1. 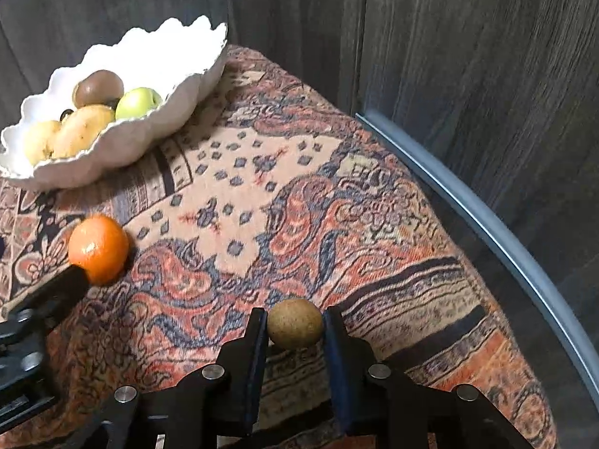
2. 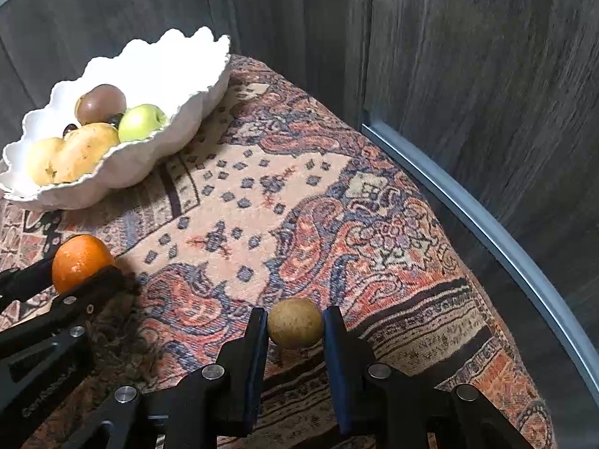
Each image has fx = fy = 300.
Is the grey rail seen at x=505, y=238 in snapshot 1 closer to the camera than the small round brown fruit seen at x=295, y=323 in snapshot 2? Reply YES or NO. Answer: NO.
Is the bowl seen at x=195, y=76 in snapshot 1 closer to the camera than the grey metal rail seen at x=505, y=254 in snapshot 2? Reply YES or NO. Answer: YES.
